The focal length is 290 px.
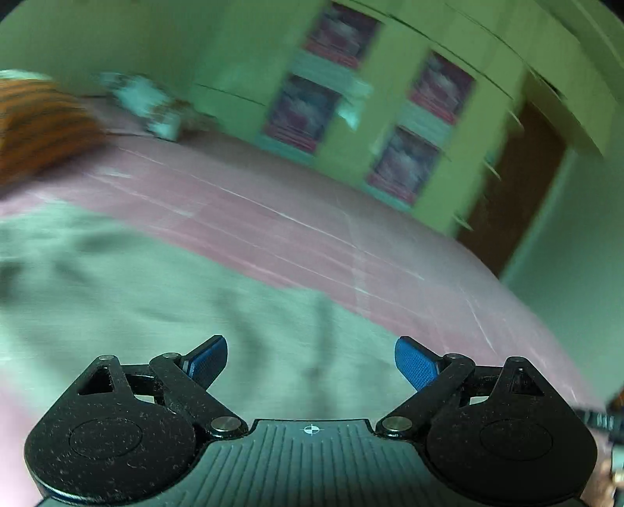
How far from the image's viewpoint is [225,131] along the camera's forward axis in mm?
1739

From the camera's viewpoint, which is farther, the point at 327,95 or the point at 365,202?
the point at 327,95

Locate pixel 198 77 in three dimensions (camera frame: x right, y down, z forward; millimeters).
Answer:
(-742, -1280, 1548)

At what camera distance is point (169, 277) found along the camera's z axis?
10.13 inches

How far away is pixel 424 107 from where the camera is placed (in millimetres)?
1610

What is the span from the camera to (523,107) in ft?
6.066

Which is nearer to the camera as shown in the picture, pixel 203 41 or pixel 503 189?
pixel 203 41

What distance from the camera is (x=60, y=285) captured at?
0.171 meters

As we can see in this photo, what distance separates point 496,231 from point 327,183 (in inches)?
88.47

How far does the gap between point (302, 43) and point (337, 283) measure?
175.9 centimetres

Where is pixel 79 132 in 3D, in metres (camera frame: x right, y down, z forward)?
(-0.439, -0.259, 0.381)

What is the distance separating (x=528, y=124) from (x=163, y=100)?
2963 mm

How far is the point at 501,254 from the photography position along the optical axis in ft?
8.467

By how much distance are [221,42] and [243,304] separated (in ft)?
6.466

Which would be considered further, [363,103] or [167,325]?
[363,103]

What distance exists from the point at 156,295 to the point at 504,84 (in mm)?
2392

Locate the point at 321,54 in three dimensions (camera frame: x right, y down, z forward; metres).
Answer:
(0.085, -1.359, 1.480)

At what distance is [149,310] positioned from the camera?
21.4 cm

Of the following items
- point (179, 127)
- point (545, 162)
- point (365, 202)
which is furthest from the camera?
point (545, 162)

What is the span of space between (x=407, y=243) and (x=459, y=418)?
85.1 cm

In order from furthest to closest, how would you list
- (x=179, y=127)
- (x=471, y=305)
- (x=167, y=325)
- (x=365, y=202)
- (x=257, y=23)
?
(x=257, y=23)
(x=365, y=202)
(x=179, y=127)
(x=471, y=305)
(x=167, y=325)

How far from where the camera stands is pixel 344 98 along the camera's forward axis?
5.324 feet

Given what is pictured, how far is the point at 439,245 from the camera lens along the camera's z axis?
109.4cm
